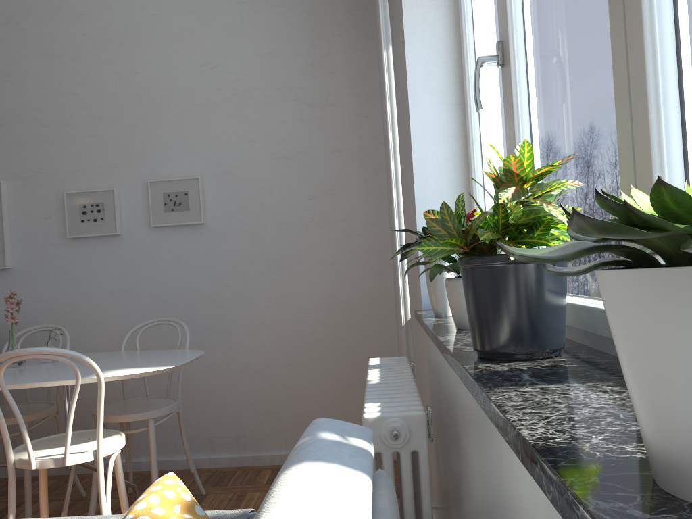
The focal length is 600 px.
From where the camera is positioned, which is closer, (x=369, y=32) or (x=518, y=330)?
(x=518, y=330)

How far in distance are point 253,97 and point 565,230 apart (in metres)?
2.72

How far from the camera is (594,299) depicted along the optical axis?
1.18 metres

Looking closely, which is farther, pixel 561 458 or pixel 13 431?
pixel 13 431

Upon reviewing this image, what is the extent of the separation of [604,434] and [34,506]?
10.8 ft

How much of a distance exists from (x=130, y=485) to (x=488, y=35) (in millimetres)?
2570

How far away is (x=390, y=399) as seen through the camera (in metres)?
1.50

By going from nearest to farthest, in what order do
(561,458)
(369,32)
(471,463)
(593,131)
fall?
(561,458), (593,131), (471,463), (369,32)

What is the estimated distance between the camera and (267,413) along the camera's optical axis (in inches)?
139

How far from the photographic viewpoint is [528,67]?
5.05 ft

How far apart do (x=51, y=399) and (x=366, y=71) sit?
2706mm

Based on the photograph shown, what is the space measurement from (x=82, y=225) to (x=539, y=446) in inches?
137

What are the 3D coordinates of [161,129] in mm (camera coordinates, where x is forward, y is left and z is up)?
(3561, 1094, 835)

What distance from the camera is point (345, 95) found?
138 inches

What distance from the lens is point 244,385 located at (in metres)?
3.54

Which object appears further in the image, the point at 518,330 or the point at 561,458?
the point at 518,330

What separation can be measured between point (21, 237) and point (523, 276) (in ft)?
11.3

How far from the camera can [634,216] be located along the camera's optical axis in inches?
14.7

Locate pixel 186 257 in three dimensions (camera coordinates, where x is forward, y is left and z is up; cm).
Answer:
(356, 94, 8)

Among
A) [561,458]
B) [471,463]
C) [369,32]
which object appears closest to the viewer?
[561,458]

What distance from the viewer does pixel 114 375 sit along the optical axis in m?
2.25

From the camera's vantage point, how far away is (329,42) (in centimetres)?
351

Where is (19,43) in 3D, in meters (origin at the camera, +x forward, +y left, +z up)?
(3.61, 1.96, 1.36)
